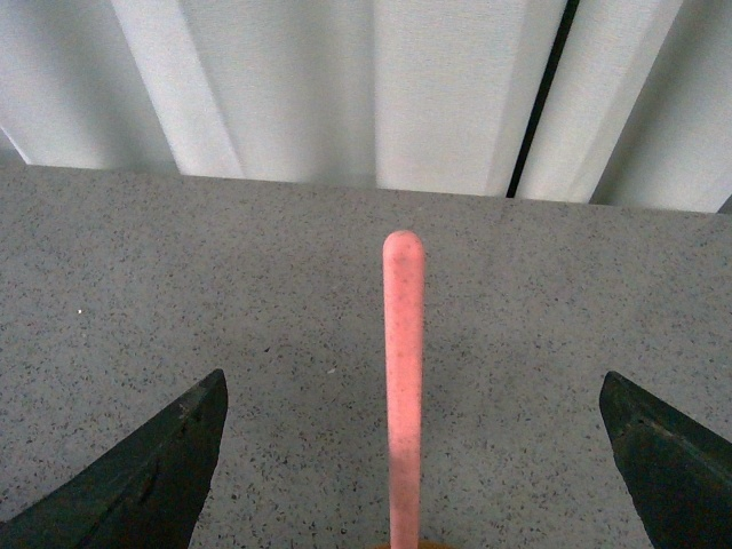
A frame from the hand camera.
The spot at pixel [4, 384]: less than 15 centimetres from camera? no
